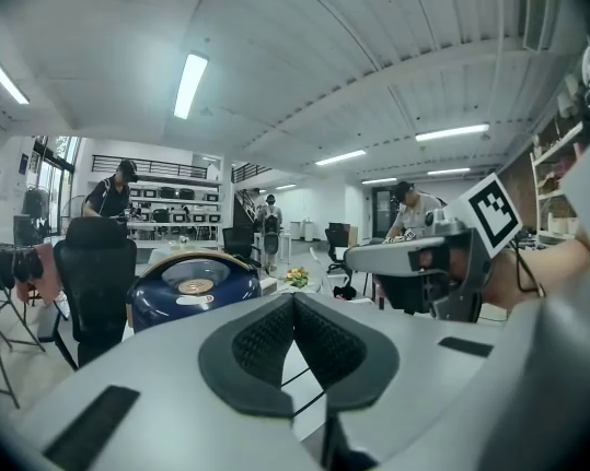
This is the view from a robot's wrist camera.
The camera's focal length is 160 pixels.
> What's the spatial distance between the cooker located at 194,290 and the spot at 298,155? I need it in cm. Roughly is fine. Say it as you would aloud.
four hundred forty-nine centimetres
> distance camera the cooker located at 194,290
I need it in cm. Roughly is fine. Say it as you would aloud.
twenty-five centimetres
> What distance separates the spot at 155,193 from the camera? I need it in cm. Roughly is fine. Say it as you would aloud.
two hundred thirty-one centimetres
> Find the distance between the spot at 374,101 and the camera. I need it in cm. Roughly is fine. Say it as you would aloud.
one hundred seventy-eight centimetres
> Checking: how far is the spot at 184,132 from my camera right now? I need it in cm. Roughly is fine. Say it as you would aloud.
two hundred fifty-four centimetres
> Compute the depth of the spot at 356,130 in camera coordinates. I need it in cm. Roughly is fine. Say it as you would aloud.
two hundred sixty-seven centimetres
